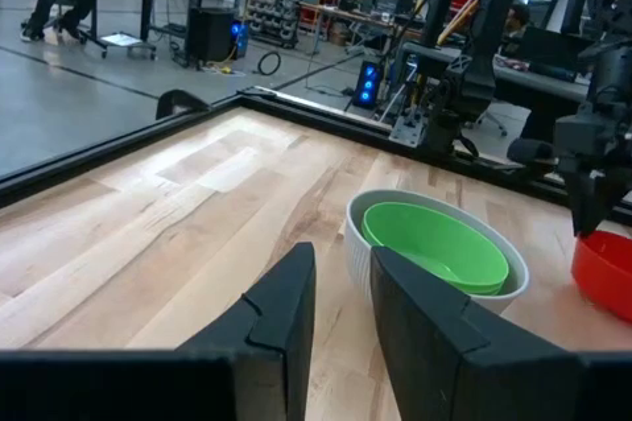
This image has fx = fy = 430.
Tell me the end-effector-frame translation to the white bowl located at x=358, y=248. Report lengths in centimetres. right 3.2 / down 10.9 / forward 21.3
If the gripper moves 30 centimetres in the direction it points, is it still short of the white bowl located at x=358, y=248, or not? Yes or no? No.
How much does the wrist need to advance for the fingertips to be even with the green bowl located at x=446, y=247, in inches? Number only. 10.6
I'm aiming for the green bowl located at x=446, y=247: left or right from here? right
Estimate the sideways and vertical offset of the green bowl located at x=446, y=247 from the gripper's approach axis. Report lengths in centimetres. right 12.4 / down 13.6
